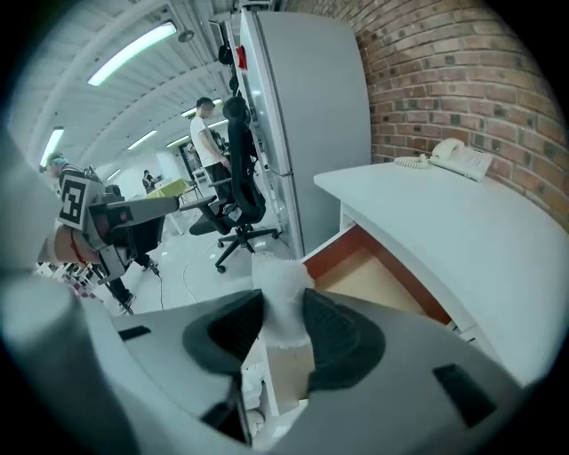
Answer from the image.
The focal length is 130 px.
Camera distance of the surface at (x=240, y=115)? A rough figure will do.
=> Looks like 64 centimetres.
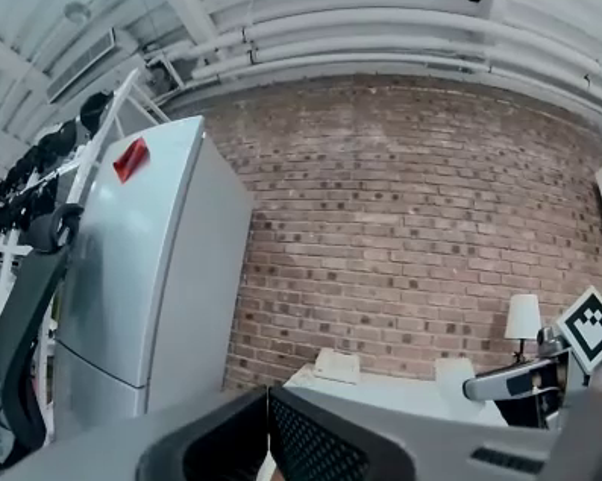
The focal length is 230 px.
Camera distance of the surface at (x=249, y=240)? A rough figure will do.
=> Looks like 115 centimetres.
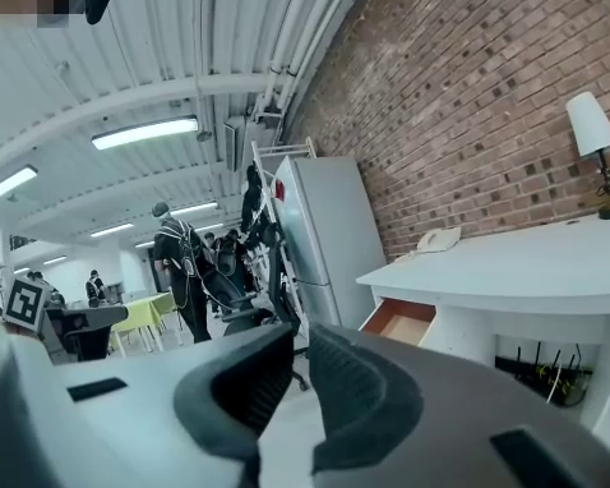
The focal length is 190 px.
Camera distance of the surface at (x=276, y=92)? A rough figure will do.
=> Looks like 176 centimetres.
